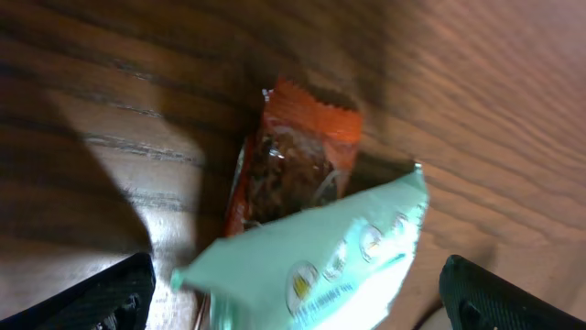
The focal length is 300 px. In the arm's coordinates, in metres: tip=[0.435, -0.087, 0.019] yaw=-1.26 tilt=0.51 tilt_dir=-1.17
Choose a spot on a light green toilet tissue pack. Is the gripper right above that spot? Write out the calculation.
Light green toilet tissue pack: pixel (308, 273)
Where the gripper would land: (292, 270)
Gap right in the image ≈ -0.002 m
Gap up in the image ≈ 0.011 m
Image right, in the arm's axes = (cos(yaw), sin(yaw)) = (cos(-1.26), sin(-1.26)) = (0.306, -0.952)
Image up, in the arm's axes = (-sin(yaw), cos(yaw)) = (0.952, 0.306)
Move = gap right × image right + gap up × image up = -0.002 × (0.306, -0.952) + 0.011 × (0.952, 0.306) = (0.010, 0.005) m
New position = tip + move = (0.435, -0.087) + (0.010, 0.005) = (0.445, -0.082) m
Distance to move = √(0.010² + 0.005²) = 0.011 m
Lined up (within 0.02 m)? 0.011 < 0.02, so yes
